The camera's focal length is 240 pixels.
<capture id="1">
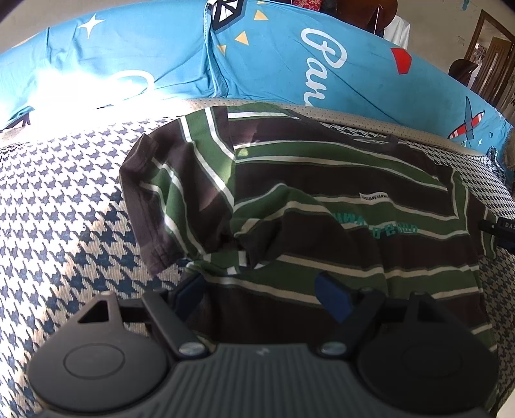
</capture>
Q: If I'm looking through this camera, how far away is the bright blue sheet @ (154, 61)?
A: 25.4 cm
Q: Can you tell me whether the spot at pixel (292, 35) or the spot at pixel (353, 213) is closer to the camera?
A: The spot at pixel (353, 213)
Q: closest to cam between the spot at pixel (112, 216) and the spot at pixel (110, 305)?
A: The spot at pixel (110, 305)
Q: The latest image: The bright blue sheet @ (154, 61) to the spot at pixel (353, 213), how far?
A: 32.5 cm
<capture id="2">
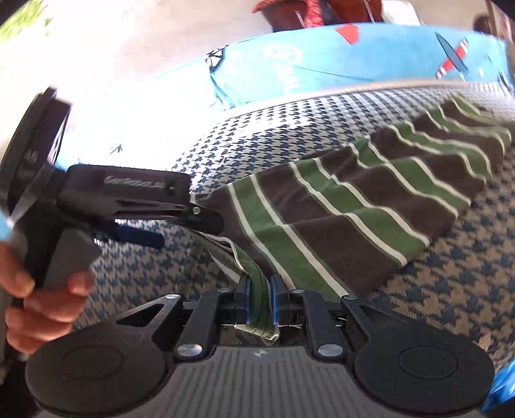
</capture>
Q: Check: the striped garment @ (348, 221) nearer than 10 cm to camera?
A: No
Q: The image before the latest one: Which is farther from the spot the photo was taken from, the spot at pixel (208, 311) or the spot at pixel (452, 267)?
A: The spot at pixel (452, 267)
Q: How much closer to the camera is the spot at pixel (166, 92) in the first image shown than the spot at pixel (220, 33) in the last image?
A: 79.8 cm
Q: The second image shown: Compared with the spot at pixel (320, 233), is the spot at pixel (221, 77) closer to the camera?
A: No
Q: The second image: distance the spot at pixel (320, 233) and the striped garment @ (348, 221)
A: 2.3 cm
